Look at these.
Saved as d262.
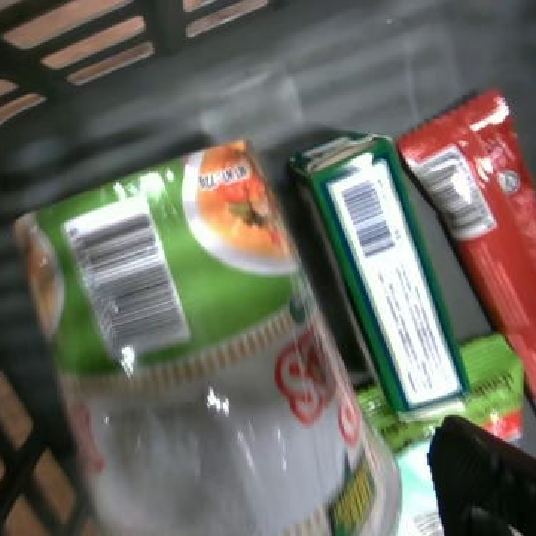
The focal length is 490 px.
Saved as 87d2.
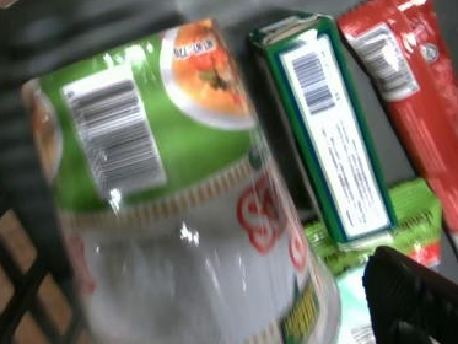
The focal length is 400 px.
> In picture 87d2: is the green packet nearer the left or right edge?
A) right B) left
A
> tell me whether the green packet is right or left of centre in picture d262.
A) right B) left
A
